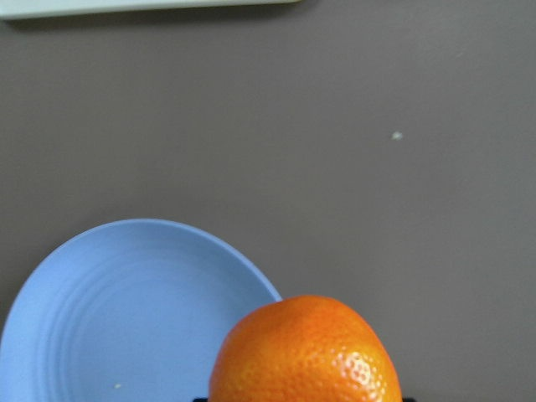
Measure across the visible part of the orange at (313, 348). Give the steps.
Real size ~ 6.4 cm
Edges: (221, 348), (383, 348)
Size in pixels = 383 - 221 = 162 px
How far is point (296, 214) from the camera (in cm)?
28.2
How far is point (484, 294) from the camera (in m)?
0.256
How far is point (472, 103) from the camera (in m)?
0.265
